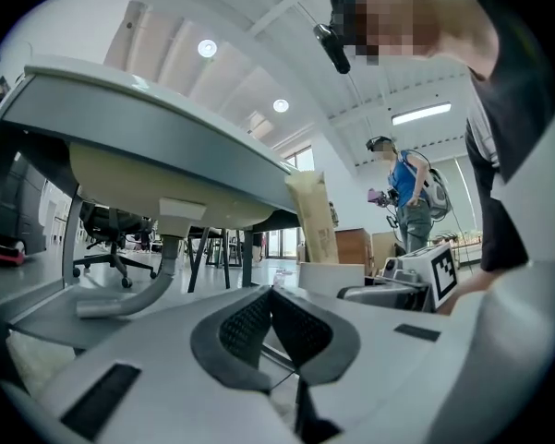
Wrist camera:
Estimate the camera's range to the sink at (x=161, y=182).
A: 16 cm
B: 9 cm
A
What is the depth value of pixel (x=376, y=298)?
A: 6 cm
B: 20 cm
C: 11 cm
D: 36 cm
C
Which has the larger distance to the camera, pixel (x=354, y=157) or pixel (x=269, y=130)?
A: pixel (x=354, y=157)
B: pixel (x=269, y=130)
B
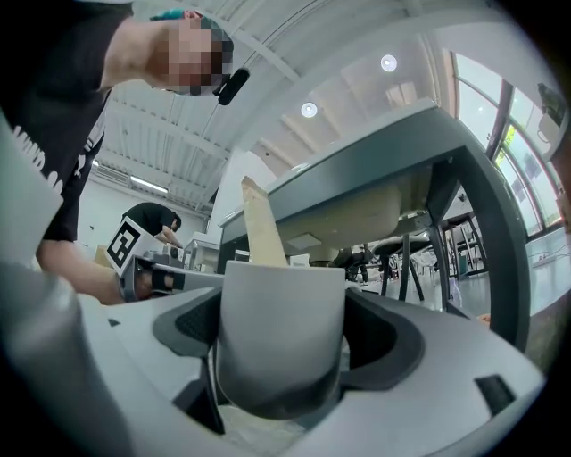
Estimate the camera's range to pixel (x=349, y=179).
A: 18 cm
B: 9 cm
A
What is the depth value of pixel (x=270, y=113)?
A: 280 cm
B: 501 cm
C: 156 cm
C
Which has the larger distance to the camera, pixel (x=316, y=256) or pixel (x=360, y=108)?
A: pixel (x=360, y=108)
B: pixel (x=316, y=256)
A
